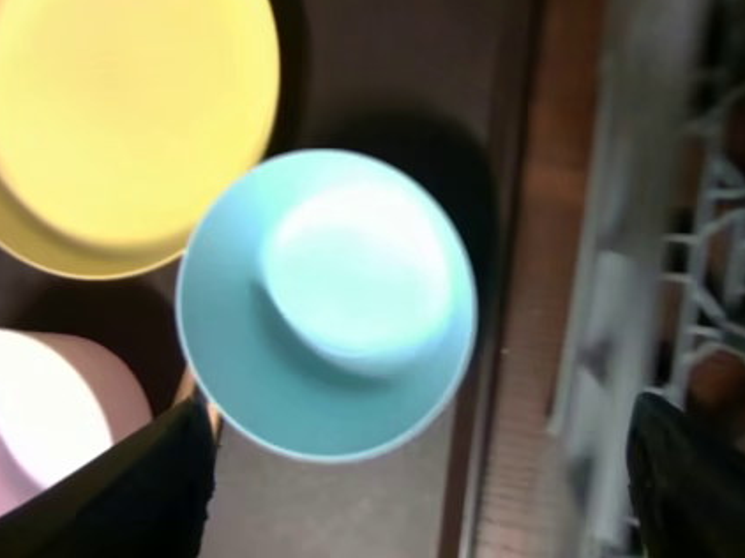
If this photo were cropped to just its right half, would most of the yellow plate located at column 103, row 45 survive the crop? No.
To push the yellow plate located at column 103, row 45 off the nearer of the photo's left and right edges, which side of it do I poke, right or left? Right.
